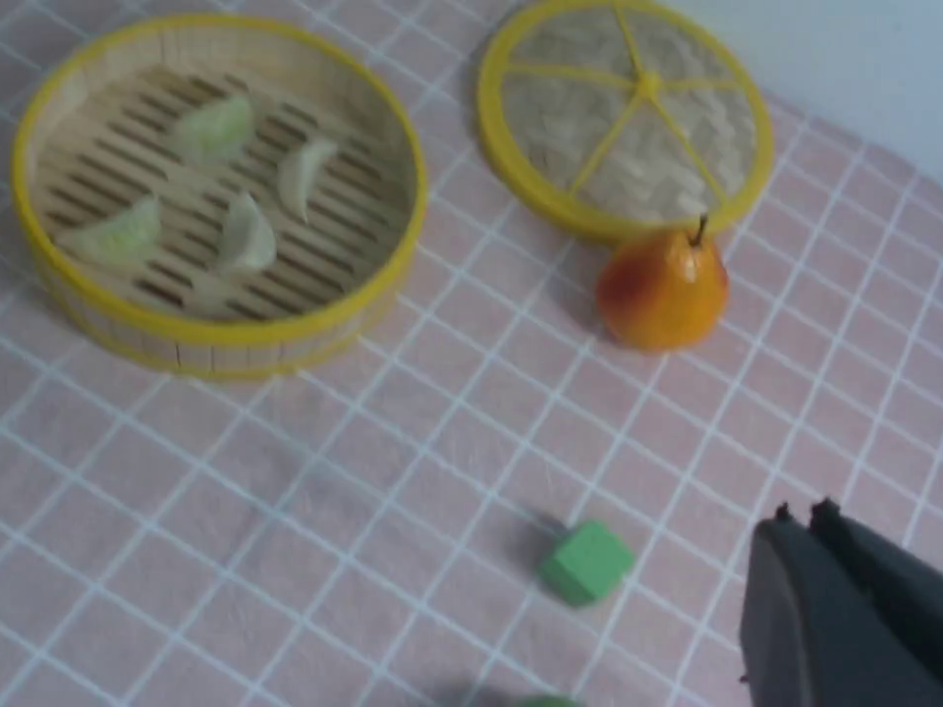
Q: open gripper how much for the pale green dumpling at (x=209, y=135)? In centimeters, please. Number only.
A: 3.2
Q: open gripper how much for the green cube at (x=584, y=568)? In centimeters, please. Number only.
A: 4.6
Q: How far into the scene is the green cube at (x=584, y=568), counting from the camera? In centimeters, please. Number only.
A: 46.9
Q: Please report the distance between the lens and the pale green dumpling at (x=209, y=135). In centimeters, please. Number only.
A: 51.9
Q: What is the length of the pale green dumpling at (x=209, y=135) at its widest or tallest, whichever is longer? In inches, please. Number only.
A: 2.1
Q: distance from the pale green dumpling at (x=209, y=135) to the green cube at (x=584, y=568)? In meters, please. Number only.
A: 0.324
